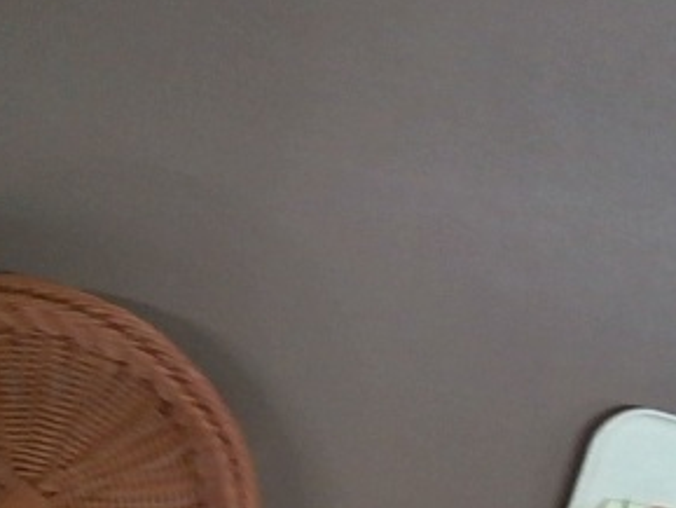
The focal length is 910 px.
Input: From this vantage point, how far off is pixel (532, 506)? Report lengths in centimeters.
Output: 58.3 centimeters
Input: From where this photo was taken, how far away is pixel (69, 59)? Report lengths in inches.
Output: 21.5 inches
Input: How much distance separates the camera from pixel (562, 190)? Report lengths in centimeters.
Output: 56.5 centimeters
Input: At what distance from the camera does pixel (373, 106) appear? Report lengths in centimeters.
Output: 55.6 centimeters
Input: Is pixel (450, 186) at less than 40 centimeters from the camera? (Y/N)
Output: N
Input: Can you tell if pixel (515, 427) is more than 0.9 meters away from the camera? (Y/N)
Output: N
